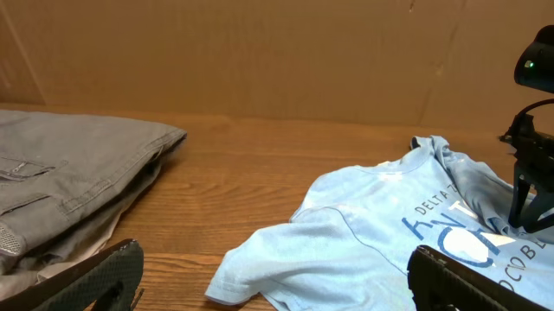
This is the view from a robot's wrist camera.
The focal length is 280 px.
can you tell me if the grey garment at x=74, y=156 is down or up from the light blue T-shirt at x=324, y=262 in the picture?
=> Up.
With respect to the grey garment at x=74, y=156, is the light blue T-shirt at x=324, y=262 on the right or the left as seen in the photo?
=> Right.
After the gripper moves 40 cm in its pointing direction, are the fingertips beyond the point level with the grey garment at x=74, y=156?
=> Yep.
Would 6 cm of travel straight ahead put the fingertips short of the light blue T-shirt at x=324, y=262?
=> Yep.
